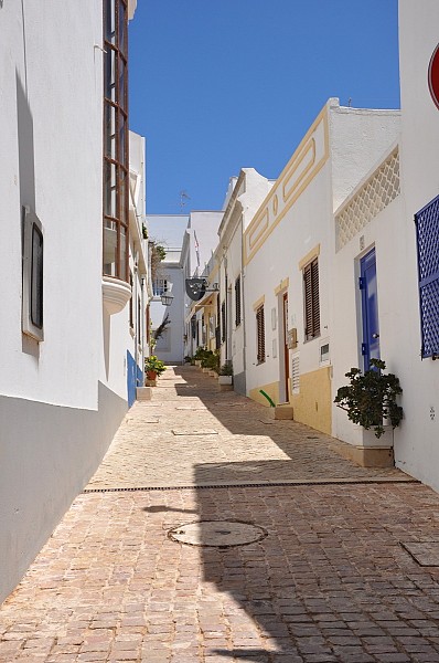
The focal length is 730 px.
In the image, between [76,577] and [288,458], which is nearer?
[76,577]

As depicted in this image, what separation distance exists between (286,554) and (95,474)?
12.5ft

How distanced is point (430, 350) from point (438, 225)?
47.1 inches

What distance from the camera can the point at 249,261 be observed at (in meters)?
19.3

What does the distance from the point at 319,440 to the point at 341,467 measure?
2243mm

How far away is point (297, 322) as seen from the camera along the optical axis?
44.4 ft

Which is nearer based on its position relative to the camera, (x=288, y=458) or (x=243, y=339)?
(x=288, y=458)

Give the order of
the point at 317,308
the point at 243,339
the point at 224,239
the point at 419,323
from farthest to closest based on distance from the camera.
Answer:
the point at 224,239
the point at 243,339
the point at 317,308
the point at 419,323

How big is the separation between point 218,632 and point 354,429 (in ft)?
20.0

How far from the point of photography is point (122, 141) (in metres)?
10.5

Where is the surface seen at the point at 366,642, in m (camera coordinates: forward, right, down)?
(3.63, 0.74, 1.55)

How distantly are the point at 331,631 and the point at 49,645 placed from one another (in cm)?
144

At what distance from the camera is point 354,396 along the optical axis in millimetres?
8398

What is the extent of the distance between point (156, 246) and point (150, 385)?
9738 mm

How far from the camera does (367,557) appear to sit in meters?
5.13

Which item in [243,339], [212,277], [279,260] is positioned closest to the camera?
[279,260]

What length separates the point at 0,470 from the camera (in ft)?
13.8

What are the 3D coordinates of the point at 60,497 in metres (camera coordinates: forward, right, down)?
(6.24, -1.37, 1.43)

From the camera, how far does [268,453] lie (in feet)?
32.8

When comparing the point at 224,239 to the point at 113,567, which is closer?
the point at 113,567

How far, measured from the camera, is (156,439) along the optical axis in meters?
11.4

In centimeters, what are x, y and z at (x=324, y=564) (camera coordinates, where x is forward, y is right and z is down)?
(502, 73, 160)

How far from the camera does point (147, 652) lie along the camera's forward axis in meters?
3.53
